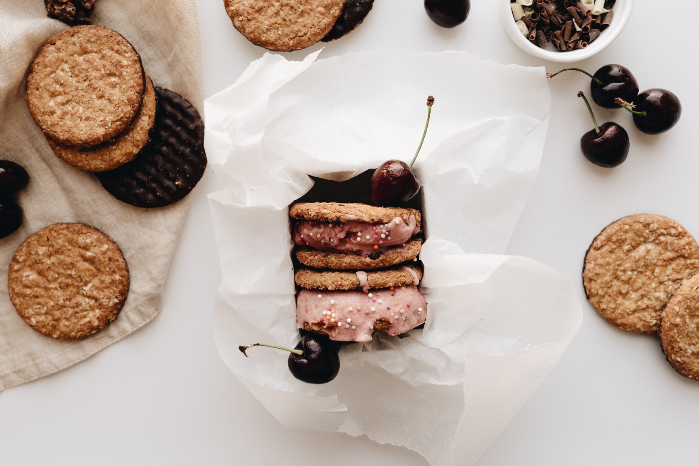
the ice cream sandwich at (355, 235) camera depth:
335 millimetres
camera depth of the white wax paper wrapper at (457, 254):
363 millimetres
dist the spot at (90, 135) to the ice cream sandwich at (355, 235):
157 millimetres
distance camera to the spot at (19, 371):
407 millimetres
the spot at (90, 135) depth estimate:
376 millimetres
